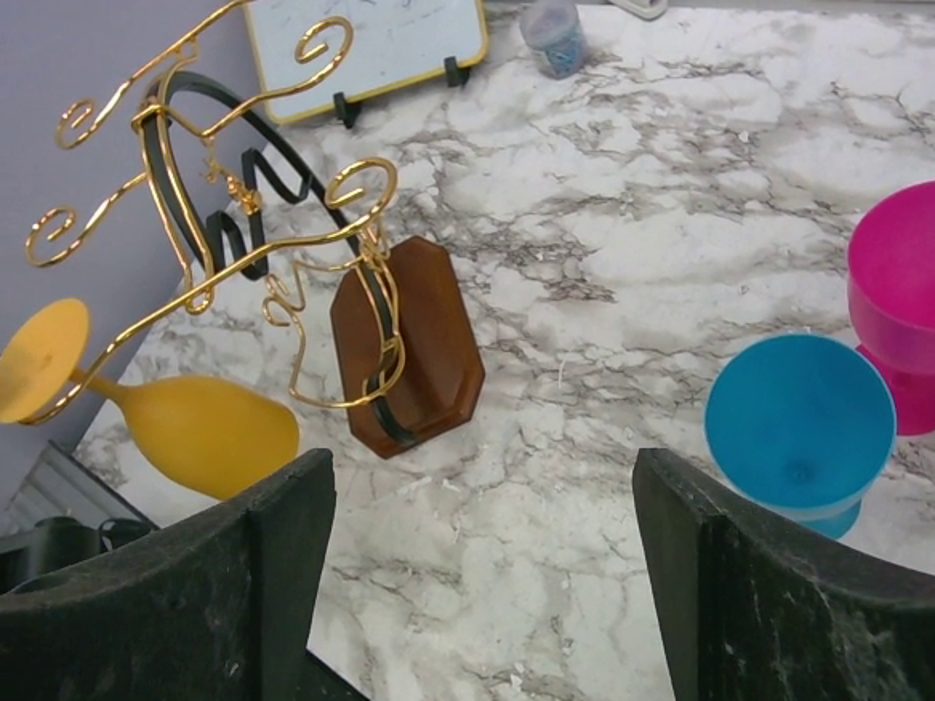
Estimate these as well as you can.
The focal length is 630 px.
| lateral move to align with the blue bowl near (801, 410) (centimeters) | 16 right |
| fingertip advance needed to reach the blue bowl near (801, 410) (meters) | 0.11 |
